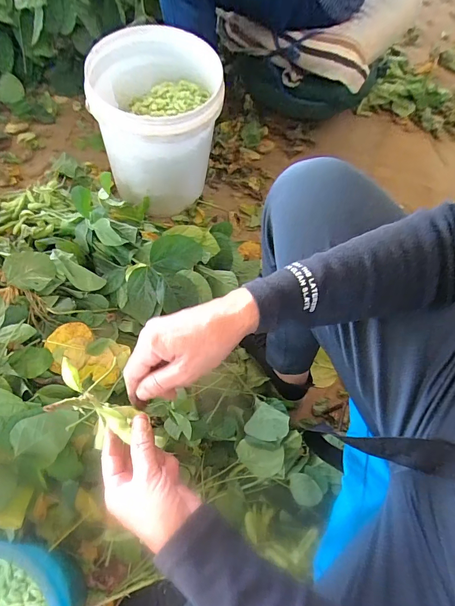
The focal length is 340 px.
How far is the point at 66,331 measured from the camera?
57.0 cm

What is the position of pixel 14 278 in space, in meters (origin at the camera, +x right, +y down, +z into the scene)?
(-0.378, -0.035, 0.574)

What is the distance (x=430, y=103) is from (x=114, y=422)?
1.323m

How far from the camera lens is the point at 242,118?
109.7cm

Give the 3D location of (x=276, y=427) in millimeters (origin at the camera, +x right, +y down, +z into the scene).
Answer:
(79, 218, 544)

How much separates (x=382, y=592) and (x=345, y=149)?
1.096 meters

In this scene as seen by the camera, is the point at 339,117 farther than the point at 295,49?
Yes

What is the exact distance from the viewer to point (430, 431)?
33.4cm

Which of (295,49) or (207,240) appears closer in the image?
(207,240)

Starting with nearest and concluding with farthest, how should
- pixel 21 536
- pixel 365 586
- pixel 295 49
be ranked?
pixel 365 586
pixel 21 536
pixel 295 49

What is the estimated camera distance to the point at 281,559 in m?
0.465

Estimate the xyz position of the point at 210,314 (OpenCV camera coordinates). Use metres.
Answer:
(-0.017, 0.015, 0.285)

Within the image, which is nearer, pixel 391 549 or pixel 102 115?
pixel 391 549

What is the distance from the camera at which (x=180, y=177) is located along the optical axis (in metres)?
0.877

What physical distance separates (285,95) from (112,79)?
0.437 metres

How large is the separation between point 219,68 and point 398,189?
1.903ft

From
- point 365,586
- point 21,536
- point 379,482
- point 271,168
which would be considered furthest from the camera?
point 271,168

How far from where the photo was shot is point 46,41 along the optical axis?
3.354 ft

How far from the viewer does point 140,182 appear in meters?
0.846

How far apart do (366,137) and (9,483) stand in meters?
1.225

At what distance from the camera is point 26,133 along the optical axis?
100.4 centimetres

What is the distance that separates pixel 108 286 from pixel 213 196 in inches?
18.58

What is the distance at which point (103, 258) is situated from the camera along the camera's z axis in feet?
2.157
